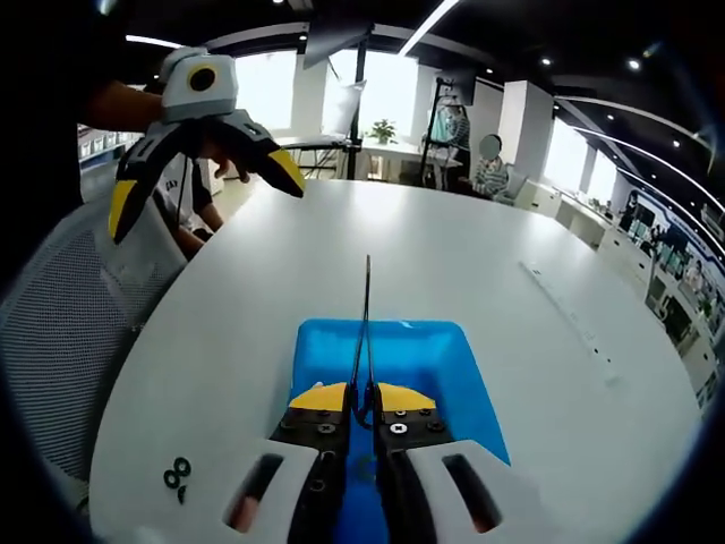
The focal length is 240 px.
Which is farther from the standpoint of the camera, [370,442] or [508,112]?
[508,112]

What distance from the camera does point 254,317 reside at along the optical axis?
227 mm

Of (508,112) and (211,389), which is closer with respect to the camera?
(211,389)

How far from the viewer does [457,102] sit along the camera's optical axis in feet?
4.52

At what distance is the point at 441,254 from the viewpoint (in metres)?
0.38

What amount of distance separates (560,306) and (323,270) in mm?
378

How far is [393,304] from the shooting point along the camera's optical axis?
0.27m

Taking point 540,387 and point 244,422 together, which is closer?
point 244,422

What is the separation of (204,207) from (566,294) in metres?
1.06

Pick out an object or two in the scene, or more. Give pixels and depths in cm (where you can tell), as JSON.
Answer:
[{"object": "washers", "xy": [175, 473]}, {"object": "tweezers", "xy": [366, 305]}, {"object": "container", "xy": [419, 351], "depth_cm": 18.6}]

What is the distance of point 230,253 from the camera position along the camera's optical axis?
322 mm

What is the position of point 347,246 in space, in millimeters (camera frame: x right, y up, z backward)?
(-26, 49, -369)

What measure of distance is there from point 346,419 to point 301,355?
0.07m

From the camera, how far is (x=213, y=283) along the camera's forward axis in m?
0.26

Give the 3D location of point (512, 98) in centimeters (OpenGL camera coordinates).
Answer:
(260.0, 314.7, -267.3)

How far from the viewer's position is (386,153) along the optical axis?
204.3 centimetres

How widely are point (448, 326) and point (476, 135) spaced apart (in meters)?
4.62

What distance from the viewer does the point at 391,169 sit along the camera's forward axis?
2807 mm
